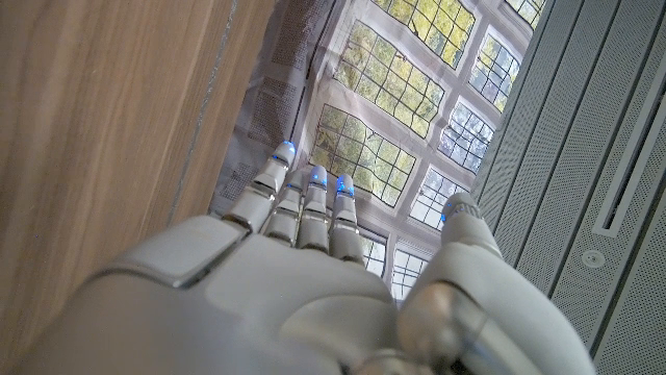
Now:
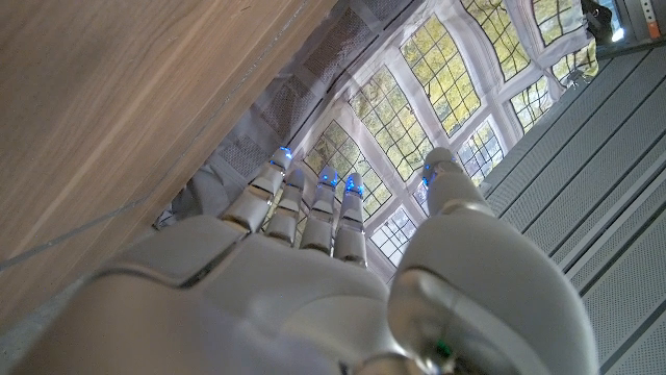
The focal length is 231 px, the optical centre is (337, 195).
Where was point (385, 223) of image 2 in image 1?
[420, 192]
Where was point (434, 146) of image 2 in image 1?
[442, 86]
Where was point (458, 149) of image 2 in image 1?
[468, 78]
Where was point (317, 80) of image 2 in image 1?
[292, 69]
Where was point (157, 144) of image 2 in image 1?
[128, 198]
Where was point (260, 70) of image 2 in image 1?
[226, 77]
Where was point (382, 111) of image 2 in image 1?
[373, 72]
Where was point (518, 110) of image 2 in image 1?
[518, 7]
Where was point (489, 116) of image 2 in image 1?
[489, 27]
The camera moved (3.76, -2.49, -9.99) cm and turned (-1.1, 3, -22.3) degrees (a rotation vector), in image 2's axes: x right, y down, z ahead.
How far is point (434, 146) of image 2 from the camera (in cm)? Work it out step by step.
Match in image 1: (442, 86)
Lens distortion: small, but non-square pixels can throw off triangulation
Depth ≈ 84.6 cm
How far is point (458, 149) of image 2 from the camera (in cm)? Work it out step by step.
Match in image 1: (468, 78)
Lens distortion: small, but non-square pixels can throw off triangulation
Depth ≈ 87.7 cm
